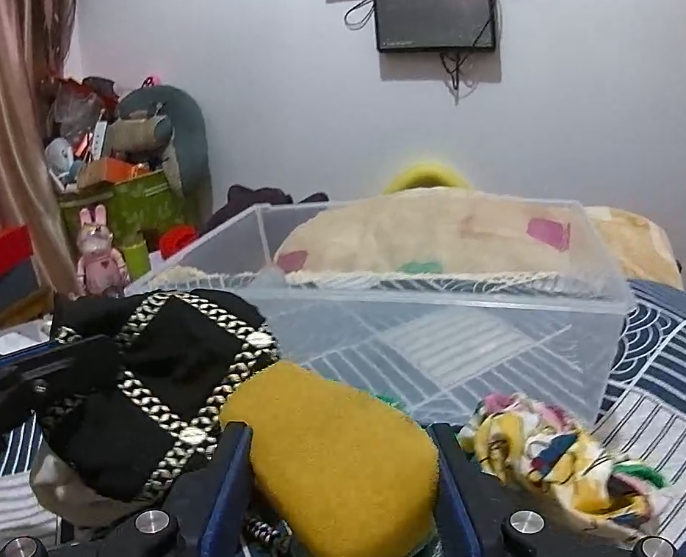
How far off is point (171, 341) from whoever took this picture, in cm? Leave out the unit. 17.0
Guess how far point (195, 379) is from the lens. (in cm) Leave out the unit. 16.3
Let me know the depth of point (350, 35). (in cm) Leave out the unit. 145.9
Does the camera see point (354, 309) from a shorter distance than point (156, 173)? Yes
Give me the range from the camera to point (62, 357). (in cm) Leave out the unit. 13.6
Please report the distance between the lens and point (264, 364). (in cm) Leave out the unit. 17.1
